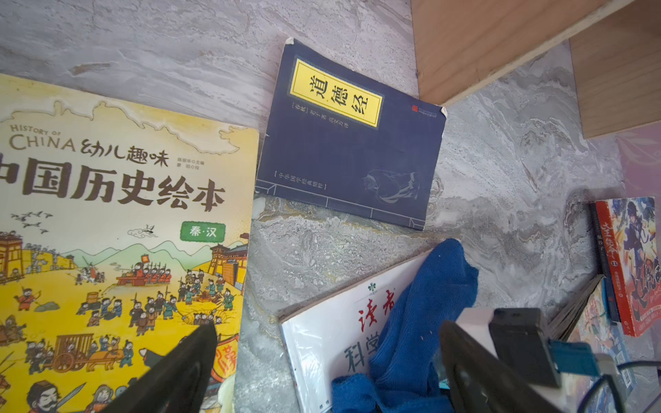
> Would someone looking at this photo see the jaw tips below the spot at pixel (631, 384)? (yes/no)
No
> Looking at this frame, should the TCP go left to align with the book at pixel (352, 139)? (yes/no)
No
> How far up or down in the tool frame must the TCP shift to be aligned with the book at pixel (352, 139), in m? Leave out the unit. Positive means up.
0.037
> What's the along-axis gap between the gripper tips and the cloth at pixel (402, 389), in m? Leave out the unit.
0.050
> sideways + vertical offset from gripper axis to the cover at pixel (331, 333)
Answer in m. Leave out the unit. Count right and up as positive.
[0.003, -0.109]
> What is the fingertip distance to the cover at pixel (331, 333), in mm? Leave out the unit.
134
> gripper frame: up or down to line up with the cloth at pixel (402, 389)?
down
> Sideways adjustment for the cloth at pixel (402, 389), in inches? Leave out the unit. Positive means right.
2.6
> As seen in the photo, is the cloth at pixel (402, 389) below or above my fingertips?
Below
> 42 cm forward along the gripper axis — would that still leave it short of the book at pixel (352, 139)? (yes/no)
No
